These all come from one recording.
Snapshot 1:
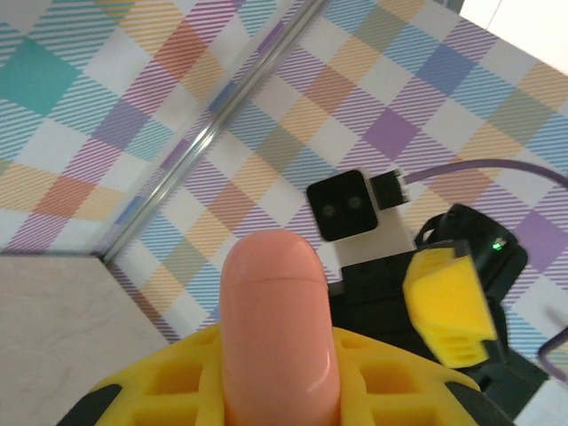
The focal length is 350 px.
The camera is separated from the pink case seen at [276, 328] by 2.4 inches.
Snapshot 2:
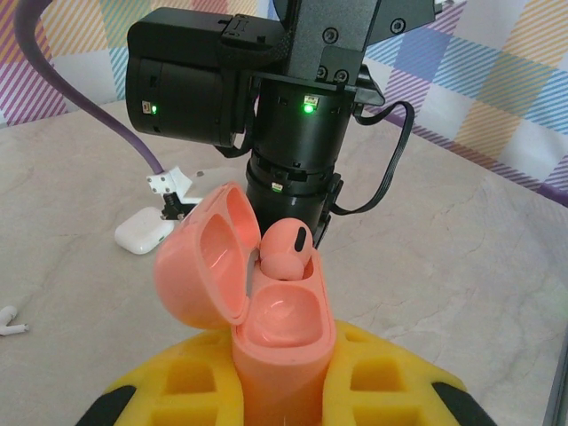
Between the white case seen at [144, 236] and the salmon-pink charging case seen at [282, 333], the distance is 12.7 inches.
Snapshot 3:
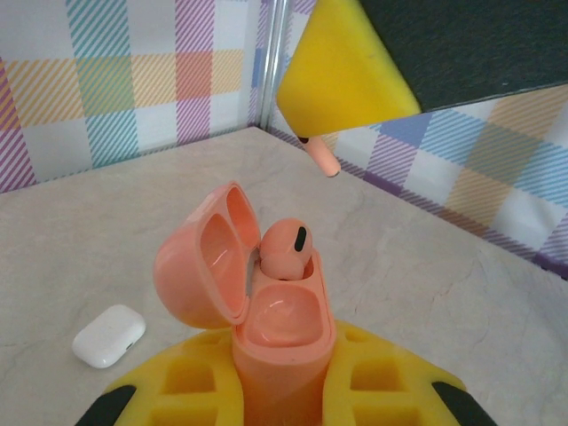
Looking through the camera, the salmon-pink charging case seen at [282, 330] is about 2.9 inches away.
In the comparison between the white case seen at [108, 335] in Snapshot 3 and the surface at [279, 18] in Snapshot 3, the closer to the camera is the white case seen at [108, 335] in Snapshot 3.
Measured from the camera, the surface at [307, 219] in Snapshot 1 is 30.8 inches away.
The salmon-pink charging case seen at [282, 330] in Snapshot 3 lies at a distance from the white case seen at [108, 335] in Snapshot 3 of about 11.8 inches.
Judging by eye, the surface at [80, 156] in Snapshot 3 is 22.3 inches from the camera.
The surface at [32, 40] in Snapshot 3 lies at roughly 17.7 inches from the camera.
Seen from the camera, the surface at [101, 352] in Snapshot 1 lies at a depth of 22.8 inches.
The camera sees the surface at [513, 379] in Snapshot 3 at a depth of 14.5 inches.
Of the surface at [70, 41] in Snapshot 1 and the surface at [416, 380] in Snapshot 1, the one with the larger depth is the surface at [70, 41] in Snapshot 1.
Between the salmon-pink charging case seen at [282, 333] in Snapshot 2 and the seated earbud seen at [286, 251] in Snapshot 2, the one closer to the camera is the salmon-pink charging case.
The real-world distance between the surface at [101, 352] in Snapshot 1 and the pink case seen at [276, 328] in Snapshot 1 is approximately 25.0 inches.
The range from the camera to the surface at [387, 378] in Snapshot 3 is 2.6 inches.
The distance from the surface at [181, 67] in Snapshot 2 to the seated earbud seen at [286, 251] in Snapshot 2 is 5.4 inches.
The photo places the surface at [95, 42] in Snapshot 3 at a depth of 20.1 inches.
